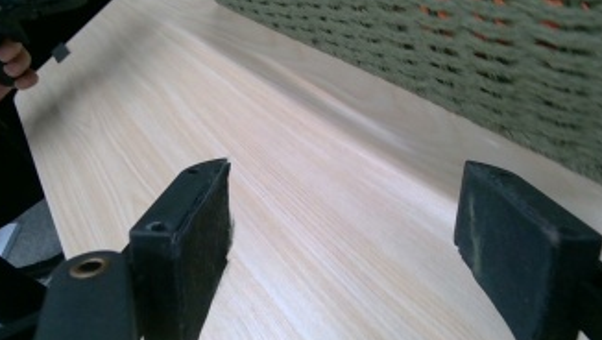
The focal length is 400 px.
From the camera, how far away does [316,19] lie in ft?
0.859

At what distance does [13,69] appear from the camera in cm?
40.6

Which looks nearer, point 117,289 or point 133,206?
point 117,289

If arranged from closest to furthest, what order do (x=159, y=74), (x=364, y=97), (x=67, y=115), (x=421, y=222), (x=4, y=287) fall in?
(x=421, y=222)
(x=364, y=97)
(x=159, y=74)
(x=67, y=115)
(x=4, y=287)

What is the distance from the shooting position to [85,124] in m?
0.408

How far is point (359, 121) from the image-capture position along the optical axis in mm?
250

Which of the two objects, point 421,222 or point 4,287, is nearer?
point 421,222

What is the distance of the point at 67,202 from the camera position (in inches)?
13.91

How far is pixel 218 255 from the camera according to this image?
0.311 feet

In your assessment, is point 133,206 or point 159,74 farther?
point 159,74

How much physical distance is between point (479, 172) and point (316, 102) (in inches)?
7.50

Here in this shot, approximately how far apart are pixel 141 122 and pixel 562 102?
32.5 cm

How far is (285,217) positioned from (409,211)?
0.073m

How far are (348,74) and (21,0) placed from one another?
11.36 inches

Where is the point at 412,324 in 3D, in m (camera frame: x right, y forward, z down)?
(0.050, 0.180, 0.069)

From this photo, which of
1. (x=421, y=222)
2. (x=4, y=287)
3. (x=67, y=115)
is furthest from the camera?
(x=4, y=287)

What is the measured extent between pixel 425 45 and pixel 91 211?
0.286 m

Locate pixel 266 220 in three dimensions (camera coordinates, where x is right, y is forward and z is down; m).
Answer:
(-0.021, 0.245, 0.031)

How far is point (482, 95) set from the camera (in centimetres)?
18.5

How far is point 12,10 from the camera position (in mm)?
333

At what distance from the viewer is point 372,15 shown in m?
0.205

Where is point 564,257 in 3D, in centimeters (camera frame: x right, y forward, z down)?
(4.5, 6.8, 1.5)

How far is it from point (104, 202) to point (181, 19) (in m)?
0.219
